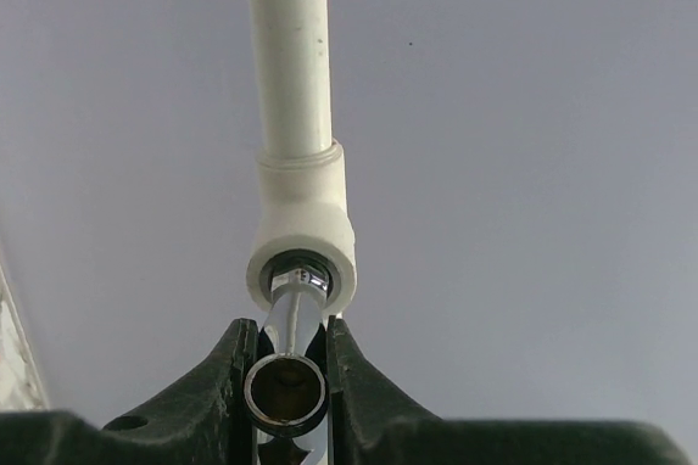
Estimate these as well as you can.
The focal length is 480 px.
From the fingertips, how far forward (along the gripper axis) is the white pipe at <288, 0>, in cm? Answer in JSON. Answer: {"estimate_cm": 6.5}
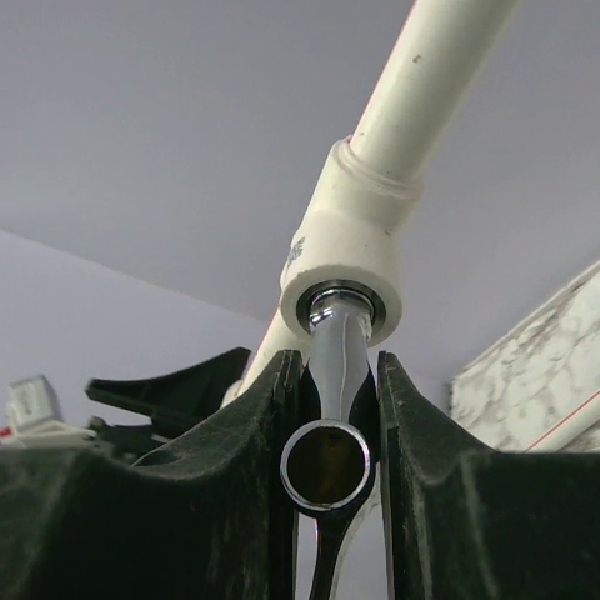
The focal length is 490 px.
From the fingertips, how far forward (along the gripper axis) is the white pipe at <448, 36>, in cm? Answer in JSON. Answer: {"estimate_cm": 4.6}
